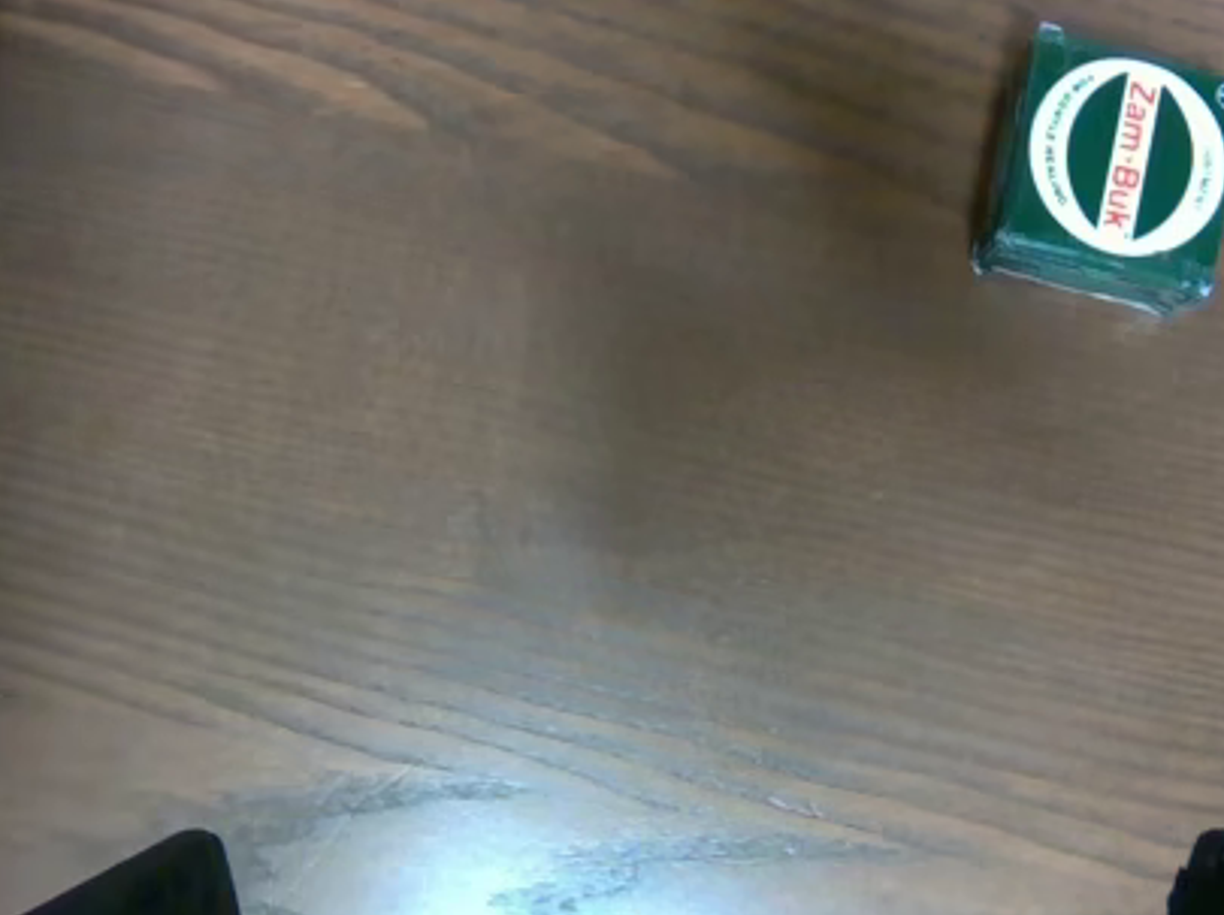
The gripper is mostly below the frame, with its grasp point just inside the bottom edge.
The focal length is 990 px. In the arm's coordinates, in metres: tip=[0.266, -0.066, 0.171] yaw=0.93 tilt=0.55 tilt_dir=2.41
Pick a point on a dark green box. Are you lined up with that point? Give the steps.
Dark green box: pixel (1122, 122)
Going straight down, the gripper lands at: (656, 720)
Error right in the picture ≈ 0.124 m
Error up in the picture ≈ 0.166 m
Picture right, in the arm's axes = (cos(yaw), sin(yaw)) = (cos(0.93), sin(0.93)) = (0.598, 0.802)
Picture up, in the arm's axes = (-sin(yaw), cos(yaw)) = (-0.802, 0.598)
Move = error right × picture right + error up × picture up = 0.124 × (0.598, 0.802) + 0.166 × (-0.802, 0.598) = (-0.059, 0.199) m
Goal = tip + move = (0.266, -0.066) + (-0.059, 0.199) = (0.207, 0.133) m
Distance to move = √((-0.059)² + 0.199²) = 0.208 m
Lined up (within 0.02 m)? 0.208 ≥ 0.02, so no
